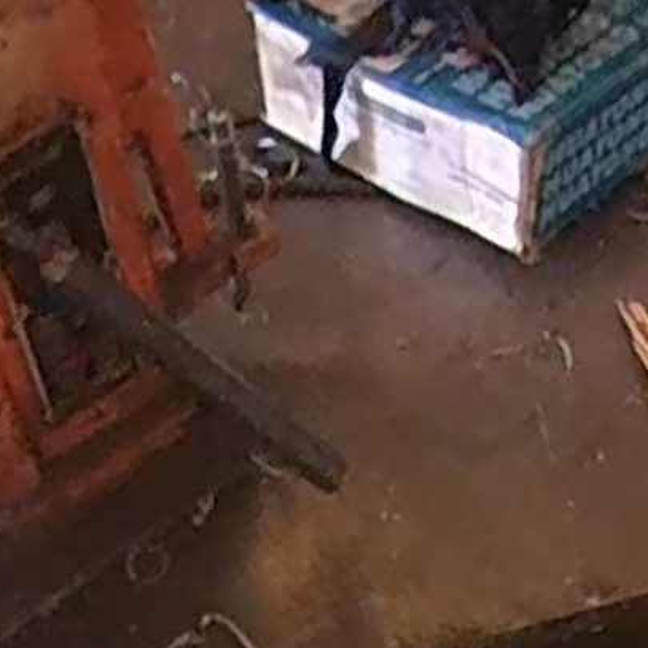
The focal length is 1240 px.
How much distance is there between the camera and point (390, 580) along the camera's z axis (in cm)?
74.1

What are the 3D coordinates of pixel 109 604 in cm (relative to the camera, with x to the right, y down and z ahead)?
(-12.7, 16.5, 72.5)

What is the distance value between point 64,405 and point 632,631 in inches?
23.03

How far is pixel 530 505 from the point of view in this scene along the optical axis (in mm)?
773

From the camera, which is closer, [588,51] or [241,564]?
[241,564]

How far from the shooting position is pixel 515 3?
0.85 meters

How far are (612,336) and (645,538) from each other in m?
0.16

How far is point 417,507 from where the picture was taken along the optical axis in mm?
775

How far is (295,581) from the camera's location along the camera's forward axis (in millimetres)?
745

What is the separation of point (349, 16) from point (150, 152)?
0.28 meters

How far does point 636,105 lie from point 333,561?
39.2 centimetres

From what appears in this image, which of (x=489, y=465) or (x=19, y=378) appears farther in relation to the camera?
(x=489, y=465)

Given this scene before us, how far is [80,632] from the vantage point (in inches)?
28.44

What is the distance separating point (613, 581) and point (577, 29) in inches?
14.93

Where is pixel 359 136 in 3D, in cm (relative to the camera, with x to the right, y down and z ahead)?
(2.6, -13.8, 92.5)

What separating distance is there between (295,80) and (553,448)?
1.134ft

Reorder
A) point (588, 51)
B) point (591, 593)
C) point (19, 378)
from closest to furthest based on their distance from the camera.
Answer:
point (19, 378) → point (591, 593) → point (588, 51)

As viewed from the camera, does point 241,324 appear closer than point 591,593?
No

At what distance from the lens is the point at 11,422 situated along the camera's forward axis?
0.66 meters

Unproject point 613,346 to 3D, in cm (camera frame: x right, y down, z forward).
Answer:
(19.6, 1.5, 83.8)

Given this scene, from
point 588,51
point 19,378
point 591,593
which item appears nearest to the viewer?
point 19,378

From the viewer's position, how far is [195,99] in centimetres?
103.4

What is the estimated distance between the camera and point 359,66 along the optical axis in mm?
892
